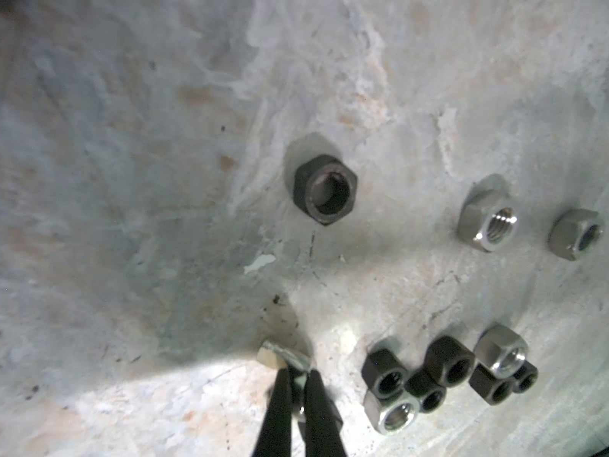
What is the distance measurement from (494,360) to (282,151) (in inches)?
5.90

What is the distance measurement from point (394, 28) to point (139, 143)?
3.12 inches

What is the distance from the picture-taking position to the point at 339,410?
0.417 ft

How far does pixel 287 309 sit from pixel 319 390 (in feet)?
0.093

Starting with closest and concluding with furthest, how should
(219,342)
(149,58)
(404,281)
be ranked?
(149,58) → (219,342) → (404,281)

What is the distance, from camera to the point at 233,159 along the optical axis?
7.5 centimetres

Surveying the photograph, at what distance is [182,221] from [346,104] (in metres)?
0.061

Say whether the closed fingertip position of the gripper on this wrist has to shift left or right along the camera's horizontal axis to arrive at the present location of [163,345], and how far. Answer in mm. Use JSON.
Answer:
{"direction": "left", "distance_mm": 44}

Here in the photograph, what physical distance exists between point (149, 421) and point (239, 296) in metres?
0.058

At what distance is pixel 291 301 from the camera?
97mm

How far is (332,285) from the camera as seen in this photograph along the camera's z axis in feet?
0.332

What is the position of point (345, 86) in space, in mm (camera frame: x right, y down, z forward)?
(12, -40, 79)

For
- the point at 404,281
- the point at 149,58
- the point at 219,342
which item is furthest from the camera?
the point at 404,281

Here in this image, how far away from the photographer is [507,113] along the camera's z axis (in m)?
0.102

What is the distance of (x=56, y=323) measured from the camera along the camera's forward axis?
0.238 feet

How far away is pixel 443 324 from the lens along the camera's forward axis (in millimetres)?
132

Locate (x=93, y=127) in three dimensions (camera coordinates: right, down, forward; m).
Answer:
(-0.052, -0.023, 0.062)

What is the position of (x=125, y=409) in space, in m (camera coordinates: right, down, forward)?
(-0.065, 0.061, 0.089)

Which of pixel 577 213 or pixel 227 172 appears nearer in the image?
pixel 227 172

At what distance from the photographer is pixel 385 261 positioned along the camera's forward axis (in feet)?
0.348

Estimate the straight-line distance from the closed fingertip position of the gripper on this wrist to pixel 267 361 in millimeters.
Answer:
14

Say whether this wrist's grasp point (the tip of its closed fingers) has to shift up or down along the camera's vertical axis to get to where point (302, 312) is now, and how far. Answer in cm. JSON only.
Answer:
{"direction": "up", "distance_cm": 2.2}

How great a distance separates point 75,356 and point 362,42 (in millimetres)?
126

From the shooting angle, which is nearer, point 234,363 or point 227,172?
point 227,172

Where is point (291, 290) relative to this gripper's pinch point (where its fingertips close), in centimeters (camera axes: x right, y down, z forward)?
(-0.1, -3.1, 0.3)

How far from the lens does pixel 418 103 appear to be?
8.9 centimetres

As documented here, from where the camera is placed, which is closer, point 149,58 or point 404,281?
point 149,58
